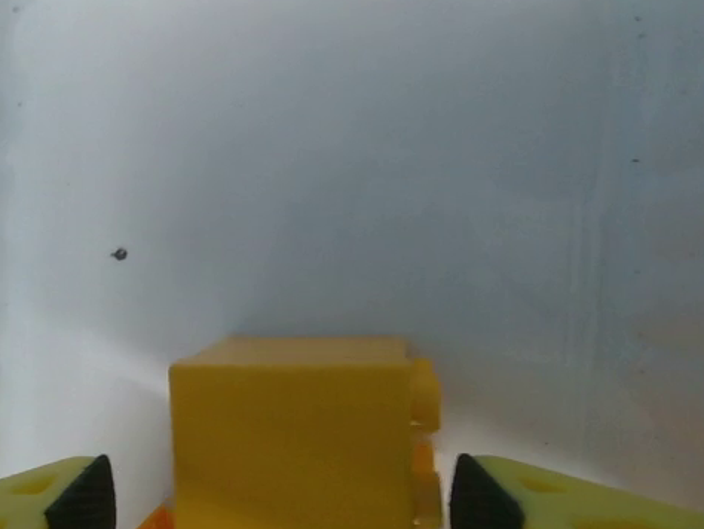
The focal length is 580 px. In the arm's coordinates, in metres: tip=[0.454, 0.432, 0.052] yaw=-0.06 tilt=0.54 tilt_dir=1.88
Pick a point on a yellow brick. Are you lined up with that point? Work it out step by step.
Yellow brick: pixel (294, 449)
Where the gripper would land: (282, 485)
Error right in the picture ≈ 0.003 m
Error up in the picture ≈ 0.006 m
Picture right, in the arm's axes = (cos(yaw), sin(yaw)) = (cos(-0.06), sin(-0.06)) = (0.998, -0.060)
Picture up, in the arm's axes = (-sin(yaw), cos(yaw)) = (0.060, 0.998)
Move = error right × picture right + error up × picture up = 0.003 × (0.998, -0.060) + 0.006 × (0.060, 0.998) = (0.003, 0.006) m
Target = tip + move = (0.454, 0.432) + (0.003, 0.006) = (0.457, 0.438) m
Distance to move = √(0.003² + 0.006²) = 0.007 m
Lined up (within 0.02 m)? 0.007 < 0.02, so yes
